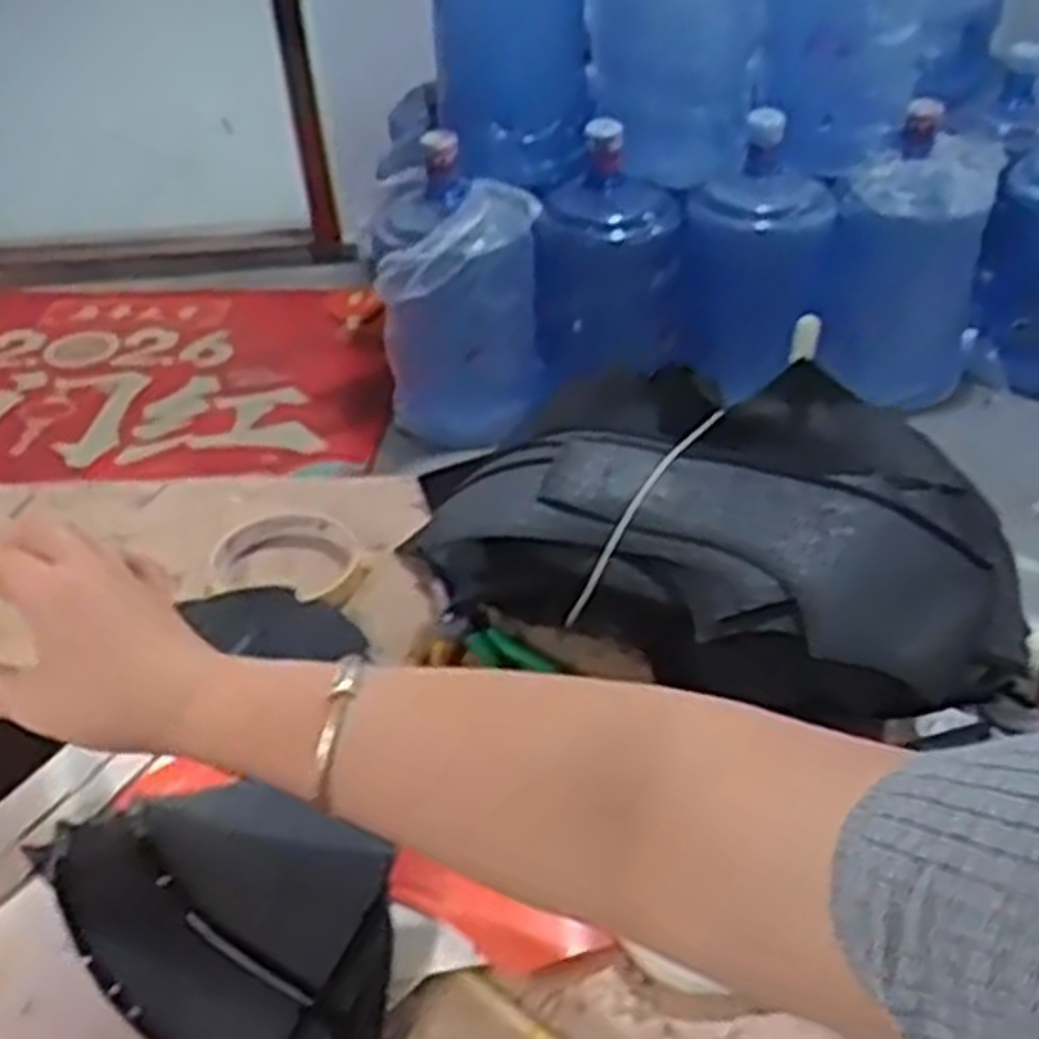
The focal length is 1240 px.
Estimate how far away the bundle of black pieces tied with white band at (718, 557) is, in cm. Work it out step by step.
Endpoints: (426, 477), (1030, 633)
Physical size ≈ 33.7 cm
Size in pixels = √((1030 − 426)² + (633 − 477)²) = 624 px
Distance from the camera = focal length × physical size ÷ size in pixels = 1240 × 33.7 ÷ 624 = 67.0 cm
